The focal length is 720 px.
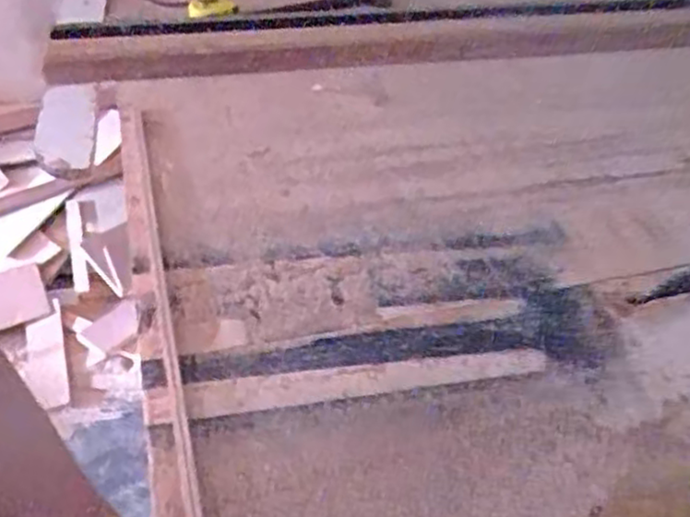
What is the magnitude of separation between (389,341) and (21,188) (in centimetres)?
147.3

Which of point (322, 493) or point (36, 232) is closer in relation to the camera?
point (322, 493)

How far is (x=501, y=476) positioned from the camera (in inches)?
22.36

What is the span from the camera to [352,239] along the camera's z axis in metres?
0.76

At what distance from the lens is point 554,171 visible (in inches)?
33.47

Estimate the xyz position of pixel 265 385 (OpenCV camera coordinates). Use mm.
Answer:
(-70, 111, 626)

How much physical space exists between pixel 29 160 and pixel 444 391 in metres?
1.52

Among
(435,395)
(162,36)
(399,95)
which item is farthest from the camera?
(162,36)

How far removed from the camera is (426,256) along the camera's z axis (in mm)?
746

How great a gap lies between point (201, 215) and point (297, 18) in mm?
408

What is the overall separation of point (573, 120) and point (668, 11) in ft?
1.19

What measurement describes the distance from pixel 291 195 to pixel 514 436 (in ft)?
1.19

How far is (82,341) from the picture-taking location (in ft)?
5.23

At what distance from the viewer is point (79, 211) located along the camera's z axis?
1764mm

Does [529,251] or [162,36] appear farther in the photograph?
[162,36]

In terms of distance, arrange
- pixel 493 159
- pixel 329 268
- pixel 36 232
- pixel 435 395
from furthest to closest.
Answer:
1. pixel 36 232
2. pixel 493 159
3. pixel 329 268
4. pixel 435 395

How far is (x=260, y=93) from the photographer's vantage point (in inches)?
36.83

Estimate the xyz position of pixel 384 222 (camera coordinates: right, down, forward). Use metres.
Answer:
(0.043, -0.039, 0.781)

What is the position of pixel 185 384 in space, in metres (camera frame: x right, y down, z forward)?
(-0.138, 0.109, 0.622)

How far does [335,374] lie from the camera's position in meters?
0.64

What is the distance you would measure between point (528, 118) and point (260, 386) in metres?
0.49

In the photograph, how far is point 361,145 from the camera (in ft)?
2.87

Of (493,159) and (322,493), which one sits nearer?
(322,493)
